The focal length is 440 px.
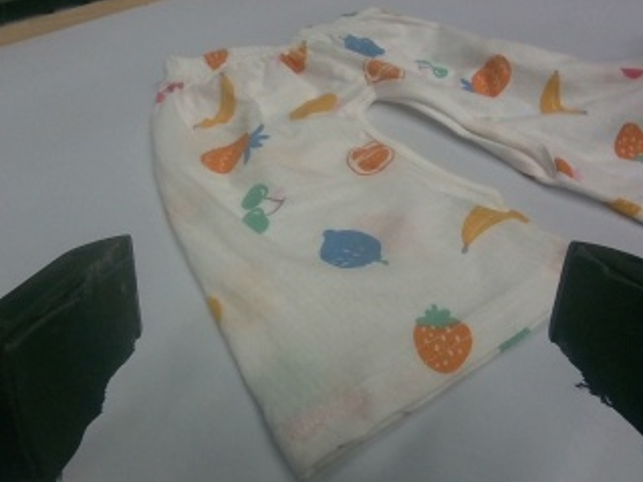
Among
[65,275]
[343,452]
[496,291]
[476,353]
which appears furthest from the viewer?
[496,291]

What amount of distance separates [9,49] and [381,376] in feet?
1.257

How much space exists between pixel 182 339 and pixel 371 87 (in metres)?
0.210

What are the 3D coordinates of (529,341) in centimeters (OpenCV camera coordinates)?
(8.4, 4.1, 18.0)

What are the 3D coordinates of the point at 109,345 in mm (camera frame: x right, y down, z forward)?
(-38, 19, 76)

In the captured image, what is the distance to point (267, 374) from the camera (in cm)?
16.4

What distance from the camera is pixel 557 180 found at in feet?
0.823

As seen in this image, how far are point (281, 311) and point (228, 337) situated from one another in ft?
0.079

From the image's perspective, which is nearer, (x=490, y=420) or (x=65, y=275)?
(x=65, y=275)

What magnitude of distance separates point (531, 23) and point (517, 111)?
0.526ft

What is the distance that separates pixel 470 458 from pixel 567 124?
23.4 cm

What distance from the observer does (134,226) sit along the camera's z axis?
0.212 metres

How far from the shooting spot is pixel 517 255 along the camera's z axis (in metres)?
0.212

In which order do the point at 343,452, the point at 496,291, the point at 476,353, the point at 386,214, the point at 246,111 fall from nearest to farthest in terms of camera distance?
the point at 343,452 < the point at 476,353 < the point at 496,291 < the point at 386,214 < the point at 246,111

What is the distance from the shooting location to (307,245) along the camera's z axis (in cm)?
20.9

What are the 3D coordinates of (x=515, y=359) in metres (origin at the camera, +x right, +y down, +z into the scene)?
(0.076, 0.047, 0.174)

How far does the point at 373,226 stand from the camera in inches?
8.63

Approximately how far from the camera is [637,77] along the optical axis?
310mm

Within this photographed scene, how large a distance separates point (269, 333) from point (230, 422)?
3.7cm

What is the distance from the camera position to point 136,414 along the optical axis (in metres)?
0.152

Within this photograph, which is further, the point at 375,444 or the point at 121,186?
the point at 121,186

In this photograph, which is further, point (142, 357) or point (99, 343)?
point (142, 357)

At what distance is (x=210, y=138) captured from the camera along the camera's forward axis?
262mm
